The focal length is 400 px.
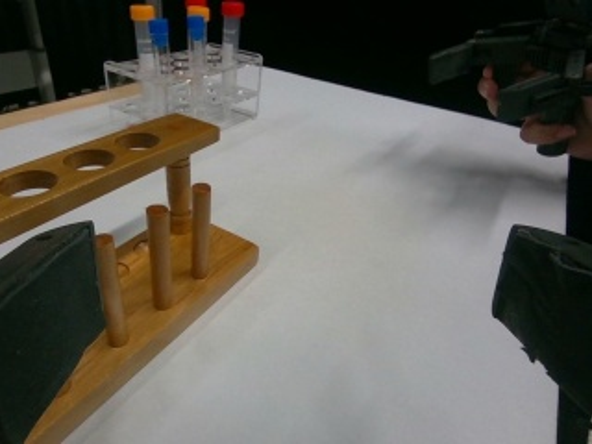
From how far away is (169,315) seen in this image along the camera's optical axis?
7.79 inches

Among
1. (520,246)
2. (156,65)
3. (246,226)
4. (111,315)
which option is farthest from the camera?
(156,65)

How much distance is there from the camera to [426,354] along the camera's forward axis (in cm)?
21.9

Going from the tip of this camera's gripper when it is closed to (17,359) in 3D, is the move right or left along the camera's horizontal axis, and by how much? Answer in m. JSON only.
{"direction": "left", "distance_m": 0.041}

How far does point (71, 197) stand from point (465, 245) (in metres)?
0.269

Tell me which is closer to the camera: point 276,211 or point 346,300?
point 346,300

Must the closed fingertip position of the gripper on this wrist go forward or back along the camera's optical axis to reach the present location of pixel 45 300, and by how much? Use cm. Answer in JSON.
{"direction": "back", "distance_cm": 5.1}

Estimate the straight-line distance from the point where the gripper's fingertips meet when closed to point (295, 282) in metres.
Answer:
0.141

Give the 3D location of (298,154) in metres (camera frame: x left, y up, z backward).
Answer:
(-0.002, 0.069, -0.416)

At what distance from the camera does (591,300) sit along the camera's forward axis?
67mm

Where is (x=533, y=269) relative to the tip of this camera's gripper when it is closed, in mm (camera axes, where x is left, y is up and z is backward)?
(-44, -1, 37)

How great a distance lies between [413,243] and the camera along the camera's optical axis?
1.001 feet

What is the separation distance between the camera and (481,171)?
0.428 meters

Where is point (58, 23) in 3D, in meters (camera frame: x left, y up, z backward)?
(1.263, 1.059, -2.015)

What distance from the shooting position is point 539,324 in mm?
77

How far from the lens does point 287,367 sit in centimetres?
19.9

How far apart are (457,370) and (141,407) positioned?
156 millimetres

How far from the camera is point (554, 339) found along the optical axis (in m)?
0.074

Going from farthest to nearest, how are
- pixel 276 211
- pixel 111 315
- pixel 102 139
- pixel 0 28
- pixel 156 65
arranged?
pixel 0 28 > pixel 156 65 > pixel 276 211 > pixel 102 139 > pixel 111 315

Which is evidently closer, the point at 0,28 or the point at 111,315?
the point at 111,315

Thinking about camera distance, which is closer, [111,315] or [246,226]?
[111,315]

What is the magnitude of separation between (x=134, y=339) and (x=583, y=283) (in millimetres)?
173

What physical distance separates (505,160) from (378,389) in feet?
1.172

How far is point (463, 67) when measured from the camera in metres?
0.383

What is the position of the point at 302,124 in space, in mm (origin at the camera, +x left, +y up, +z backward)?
(-7, 117, -489)
